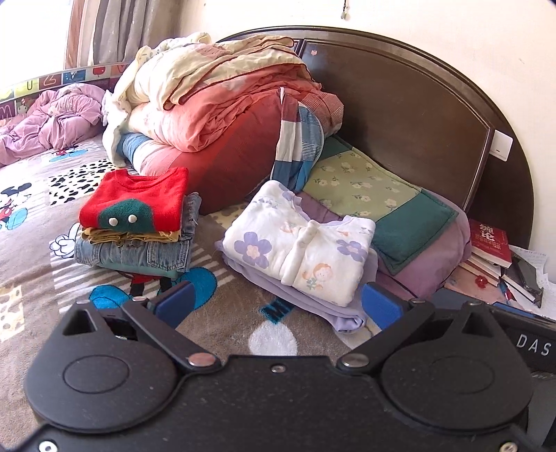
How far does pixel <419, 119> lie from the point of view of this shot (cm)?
It's 65.2 centimeters away.

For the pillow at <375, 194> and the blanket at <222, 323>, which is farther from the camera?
Probably the pillow.

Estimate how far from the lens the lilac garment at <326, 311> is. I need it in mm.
Close to 348 millimeters.

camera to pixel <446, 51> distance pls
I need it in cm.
Its depth is about 57.6 centimeters.

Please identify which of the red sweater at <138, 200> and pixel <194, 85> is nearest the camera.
The red sweater at <138, 200>, it seems.

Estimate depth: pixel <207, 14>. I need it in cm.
It's roughly 115.5 centimeters from the lens.

